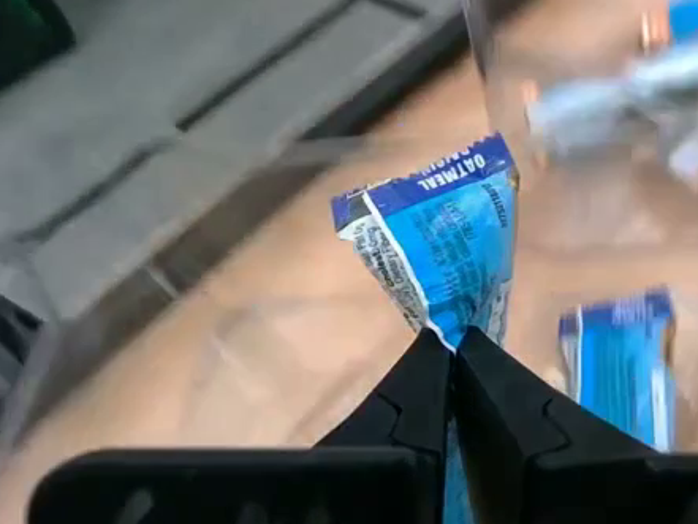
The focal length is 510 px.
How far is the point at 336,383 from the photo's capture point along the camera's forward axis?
0.700 feet

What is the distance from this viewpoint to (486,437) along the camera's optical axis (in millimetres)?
74

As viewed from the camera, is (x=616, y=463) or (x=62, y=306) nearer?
(x=616, y=463)

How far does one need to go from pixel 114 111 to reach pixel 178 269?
1907 millimetres

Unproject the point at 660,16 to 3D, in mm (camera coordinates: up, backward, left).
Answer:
(133, -258, -168)

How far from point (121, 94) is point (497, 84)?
1.994 metres

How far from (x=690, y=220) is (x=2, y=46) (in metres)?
2.546

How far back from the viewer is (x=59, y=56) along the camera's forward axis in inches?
88.79

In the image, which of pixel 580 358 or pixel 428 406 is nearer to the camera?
pixel 428 406

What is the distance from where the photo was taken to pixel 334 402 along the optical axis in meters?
0.209

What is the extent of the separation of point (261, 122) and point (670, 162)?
1574mm

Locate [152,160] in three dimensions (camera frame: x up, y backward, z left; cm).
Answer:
(32.4, -171.9, 62.2)

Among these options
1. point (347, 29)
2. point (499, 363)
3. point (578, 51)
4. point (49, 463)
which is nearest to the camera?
point (499, 363)

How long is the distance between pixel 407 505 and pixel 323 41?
1.973 m

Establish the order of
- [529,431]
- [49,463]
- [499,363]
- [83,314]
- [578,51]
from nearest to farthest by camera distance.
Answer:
[529,431]
[499,363]
[49,463]
[83,314]
[578,51]

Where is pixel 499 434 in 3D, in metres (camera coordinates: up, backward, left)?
(-0.023, -0.067, -0.020)

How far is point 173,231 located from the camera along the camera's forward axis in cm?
27.1

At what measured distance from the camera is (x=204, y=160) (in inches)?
65.00

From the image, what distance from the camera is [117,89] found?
200.1cm

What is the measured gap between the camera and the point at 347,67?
67.73 inches

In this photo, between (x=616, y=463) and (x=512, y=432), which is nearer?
(x=616, y=463)

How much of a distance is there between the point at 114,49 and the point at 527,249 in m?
2.349

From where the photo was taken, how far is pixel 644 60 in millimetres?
225
